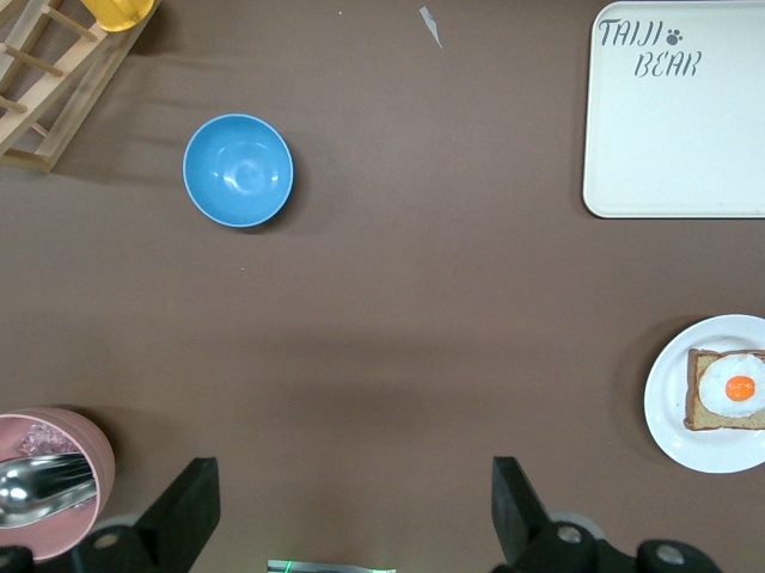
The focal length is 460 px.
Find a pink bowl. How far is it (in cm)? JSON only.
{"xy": [60, 531], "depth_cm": 62.4}
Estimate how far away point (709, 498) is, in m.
0.668
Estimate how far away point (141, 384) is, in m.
0.655
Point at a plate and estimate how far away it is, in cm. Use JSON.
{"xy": [723, 450], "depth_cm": 63.7}
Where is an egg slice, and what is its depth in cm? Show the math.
Location: (732, 384)
Opposite edges: (732, 355), (732, 417)
Apparent span = 417 - 355 = 62 px
Physical span ≈ 8.6 cm
Depth = focal length · physical span / apparent span = 460 · 8.6 / 62 = 63.8 cm
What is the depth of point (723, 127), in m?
0.594
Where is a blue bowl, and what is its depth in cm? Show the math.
Location: (237, 160)
Opposite edges: (238, 114), (238, 226)
Apparent span = 226 - 114 = 112 px
Physical span ≈ 13.5 cm
Depth = focal length · physical span / apparent span = 460 · 13.5 / 112 = 55.4 cm
